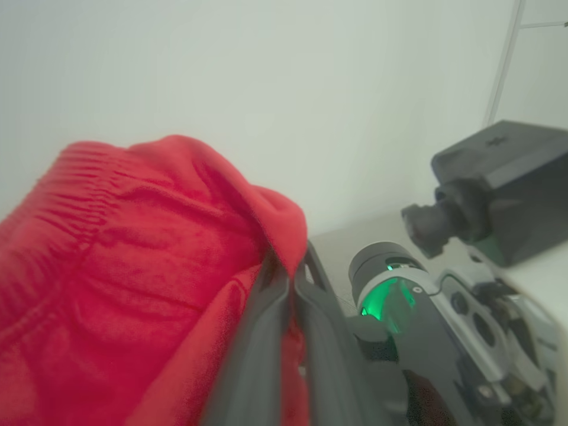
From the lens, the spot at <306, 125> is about seventy-nine centimetres away.
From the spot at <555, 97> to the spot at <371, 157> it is ninety-three centimetres.
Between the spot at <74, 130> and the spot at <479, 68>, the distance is one hundred fifty-four centimetres.
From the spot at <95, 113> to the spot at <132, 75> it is nine centimetres.
